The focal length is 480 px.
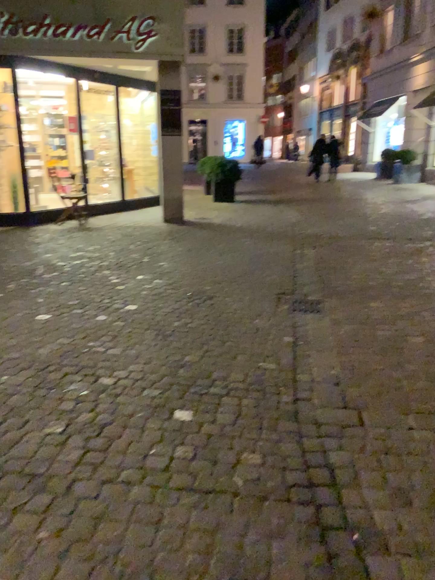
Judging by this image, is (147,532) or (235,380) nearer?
(147,532)

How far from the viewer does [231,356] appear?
316 cm

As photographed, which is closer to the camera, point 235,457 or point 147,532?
point 147,532

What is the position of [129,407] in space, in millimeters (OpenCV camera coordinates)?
(-449, 638, 2486)

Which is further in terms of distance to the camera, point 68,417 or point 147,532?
point 68,417

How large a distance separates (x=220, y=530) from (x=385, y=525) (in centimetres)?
61

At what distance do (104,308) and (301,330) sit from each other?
158 centimetres

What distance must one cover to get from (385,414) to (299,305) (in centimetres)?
172

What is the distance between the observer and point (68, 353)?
307cm

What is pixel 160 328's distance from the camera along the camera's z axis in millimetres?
3545

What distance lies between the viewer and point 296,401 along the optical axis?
2.62 meters

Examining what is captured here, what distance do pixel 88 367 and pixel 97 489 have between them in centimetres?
109

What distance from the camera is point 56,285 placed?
441cm

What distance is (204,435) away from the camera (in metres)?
2.29

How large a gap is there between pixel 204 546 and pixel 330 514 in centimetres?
50

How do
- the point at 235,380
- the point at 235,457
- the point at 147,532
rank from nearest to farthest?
the point at 147,532
the point at 235,457
the point at 235,380

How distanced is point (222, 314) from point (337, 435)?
1.72 metres

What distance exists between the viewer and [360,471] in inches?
81.1

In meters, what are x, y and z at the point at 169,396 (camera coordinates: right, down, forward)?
(-0.25, 0.61, 2.62)

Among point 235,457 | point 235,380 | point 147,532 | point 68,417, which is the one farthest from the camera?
point 235,380

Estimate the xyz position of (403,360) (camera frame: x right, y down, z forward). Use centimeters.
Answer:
(119, 49, 308)

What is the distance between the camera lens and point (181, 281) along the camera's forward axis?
4727mm

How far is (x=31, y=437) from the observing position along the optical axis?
2.21 m
